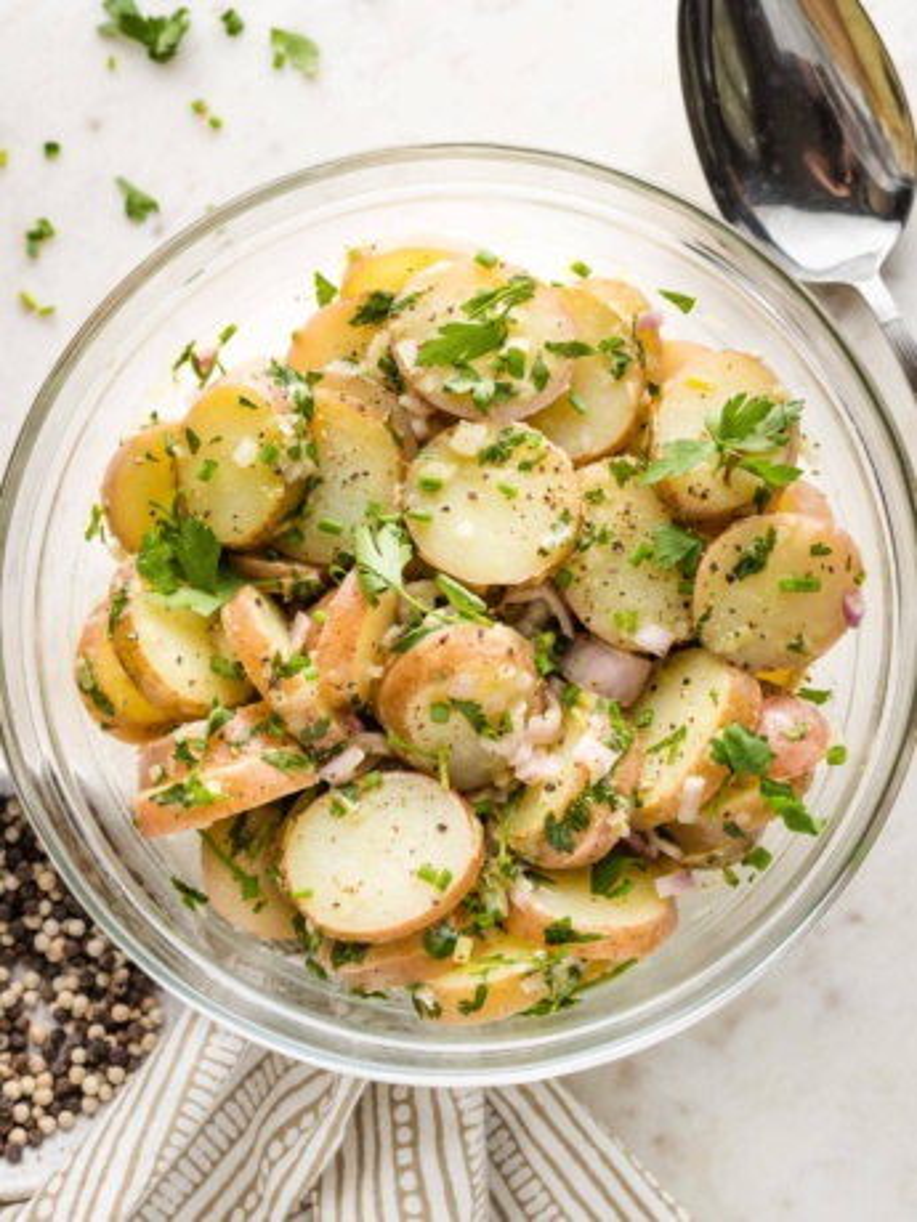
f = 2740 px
the sliced potato @ (381, 856), width
A rough figure will do.
Answer: 2 inches
What's the minimum gripper opening that fits around the potato salad? A rough figure will do.
Answer: 7 inches
